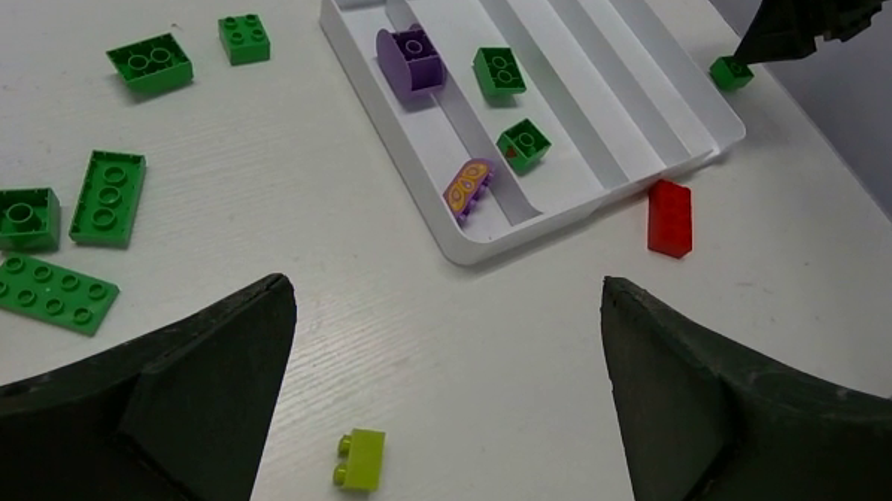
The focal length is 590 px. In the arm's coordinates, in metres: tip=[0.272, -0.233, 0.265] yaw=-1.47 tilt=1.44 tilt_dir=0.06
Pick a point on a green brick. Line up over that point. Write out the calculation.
Green brick: at (41, 291)
Spot straight below the gripper: (328, 456)
Offset right in the picture ≈ -0.179 m
Offset up in the picture ≈ 0.079 m
Picture right, in the arm's axes = (cos(yaw), sin(yaw)) = (cos(-1.47), sin(-1.47)) = (0.101, -0.995)
Picture up, in the arm's axes = (-sin(yaw), cos(yaw)) = (0.995, 0.101)
Move = offset right × picture right + offset up × picture up = -0.179 × (0.101, -0.995) + 0.079 × (0.995, 0.101) = (0.061, 0.186) m
Target = tip + move = (0.272, -0.233) + (0.061, 0.186) = (0.333, -0.047) m
Length of the move = √(0.061² + 0.186²) = 0.196 m
Already lined up (within 0.02 m)? 0.196 ≥ 0.02, so no
